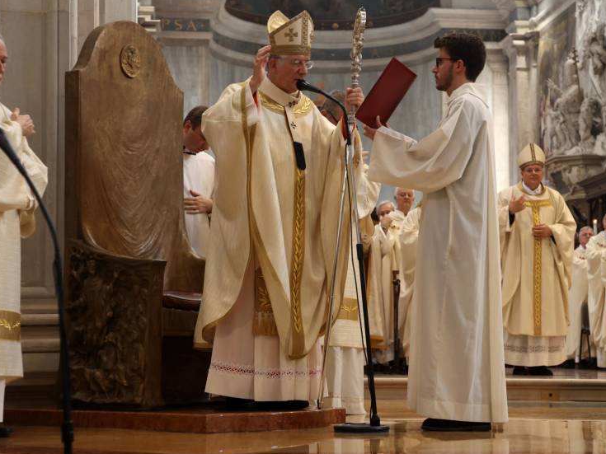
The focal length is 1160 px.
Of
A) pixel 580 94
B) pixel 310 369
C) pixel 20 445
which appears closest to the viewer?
pixel 20 445

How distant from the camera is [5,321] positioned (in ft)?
16.8

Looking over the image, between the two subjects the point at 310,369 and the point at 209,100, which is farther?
the point at 209,100

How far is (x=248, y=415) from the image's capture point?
5247 mm

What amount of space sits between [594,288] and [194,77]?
9.51 m

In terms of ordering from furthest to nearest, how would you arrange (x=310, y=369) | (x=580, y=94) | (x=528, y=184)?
1. (x=580, y=94)
2. (x=528, y=184)
3. (x=310, y=369)

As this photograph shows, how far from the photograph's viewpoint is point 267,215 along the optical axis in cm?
558

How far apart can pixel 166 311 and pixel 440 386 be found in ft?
4.76

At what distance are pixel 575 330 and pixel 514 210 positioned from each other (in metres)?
4.04

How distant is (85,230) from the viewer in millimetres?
5892

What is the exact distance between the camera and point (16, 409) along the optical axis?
5.78 metres

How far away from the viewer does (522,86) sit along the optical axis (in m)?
20.3

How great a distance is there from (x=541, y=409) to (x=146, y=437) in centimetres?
389

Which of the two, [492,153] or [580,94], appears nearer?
[492,153]

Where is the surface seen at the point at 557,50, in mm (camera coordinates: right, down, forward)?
(4222, -2925, 19164)

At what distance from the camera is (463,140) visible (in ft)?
17.5

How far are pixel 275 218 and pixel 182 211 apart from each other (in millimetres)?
1147

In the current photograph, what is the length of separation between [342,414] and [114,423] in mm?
1111

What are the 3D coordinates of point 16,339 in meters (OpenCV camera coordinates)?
(-1.26, 0.49, 5.16)

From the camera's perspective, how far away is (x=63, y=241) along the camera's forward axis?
6142mm

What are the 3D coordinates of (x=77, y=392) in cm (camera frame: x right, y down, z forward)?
(-111, 82, 576)

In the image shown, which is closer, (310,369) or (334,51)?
(310,369)

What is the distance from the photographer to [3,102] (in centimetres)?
631
